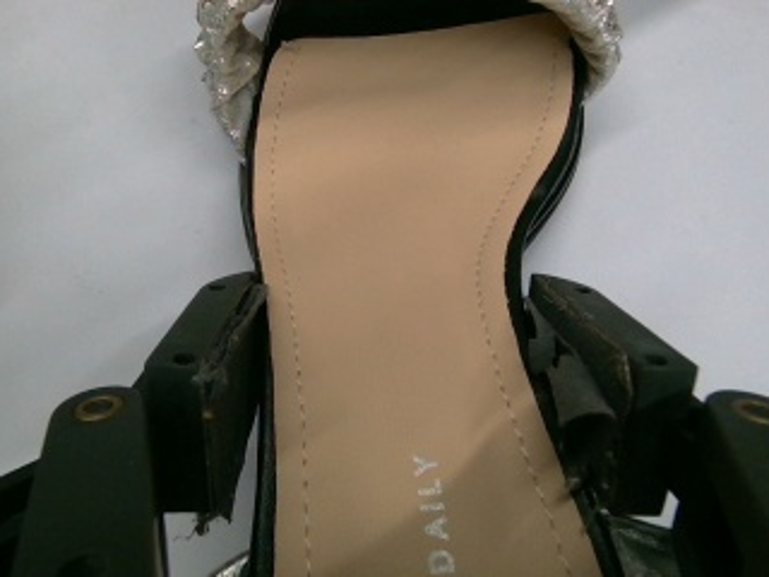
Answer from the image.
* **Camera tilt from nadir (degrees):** 18 deg
